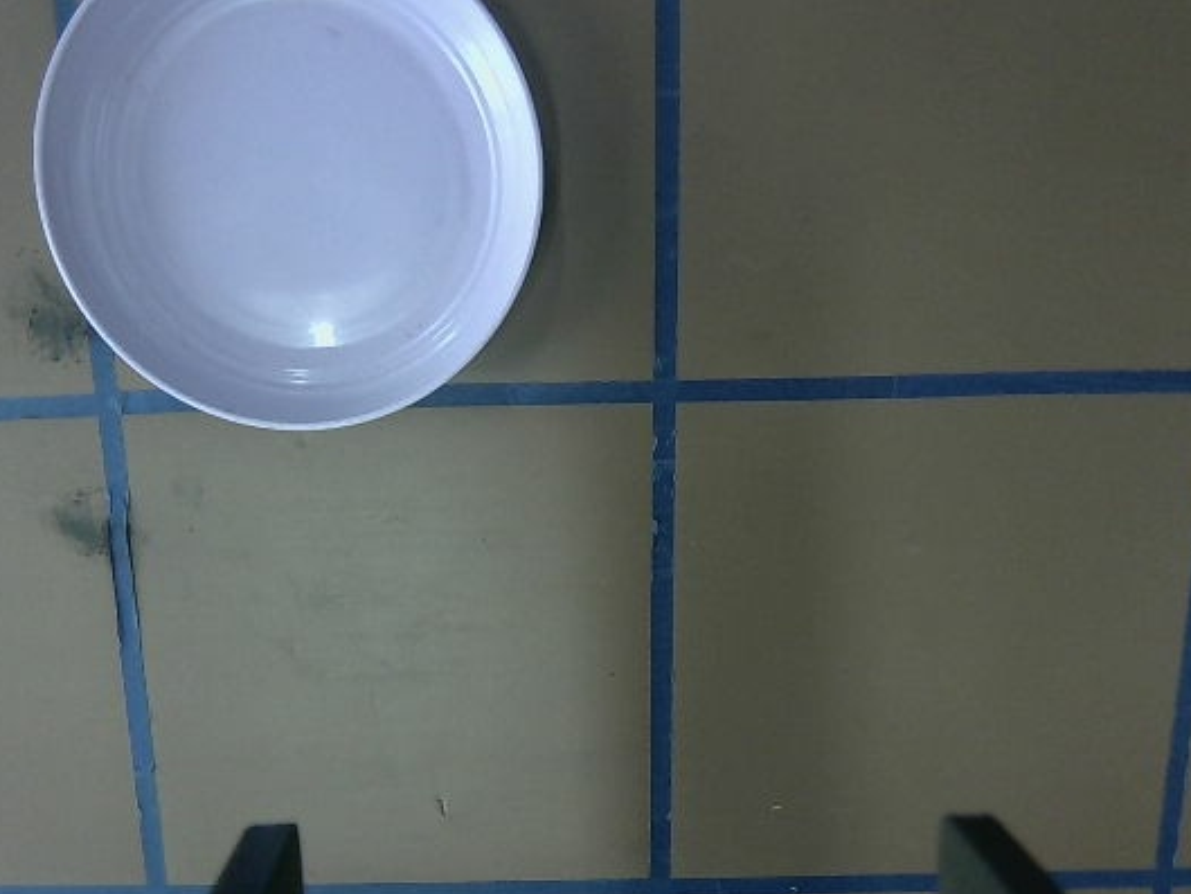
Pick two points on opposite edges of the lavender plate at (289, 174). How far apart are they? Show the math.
Physical span ~ 19.7 cm
Edge pixels: (34, 177), (543, 177)
Span in the image = 543 - 34 = 509 px
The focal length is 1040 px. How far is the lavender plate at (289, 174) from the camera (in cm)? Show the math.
Depth = focal length * physical span / span in the image = 1040 * 19.7 / 509 = 40.3 cm
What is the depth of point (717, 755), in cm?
47.9
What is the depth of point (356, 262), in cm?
43.1
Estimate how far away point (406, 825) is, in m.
0.487
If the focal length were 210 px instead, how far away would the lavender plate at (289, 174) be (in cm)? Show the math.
Depth = focal length * physical span / span in the image = 210 * 19.7 / 509 = 8.1 cm
